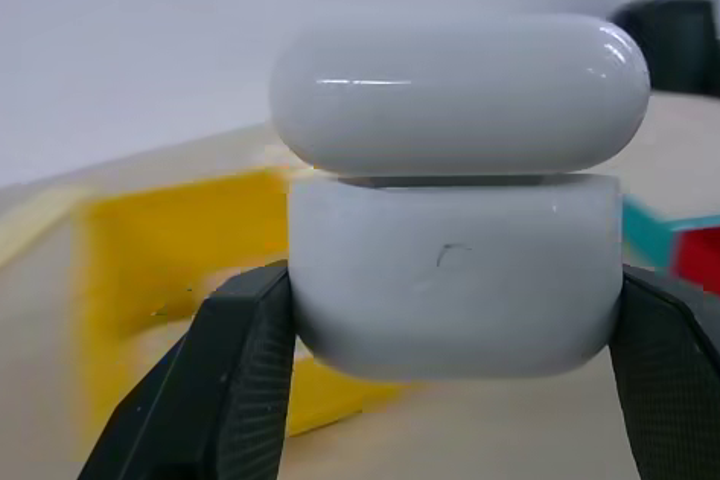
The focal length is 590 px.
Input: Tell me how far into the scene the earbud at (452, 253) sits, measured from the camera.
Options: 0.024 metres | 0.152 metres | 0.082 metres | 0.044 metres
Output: 0.082 metres
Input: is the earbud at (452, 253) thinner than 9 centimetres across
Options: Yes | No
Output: Yes
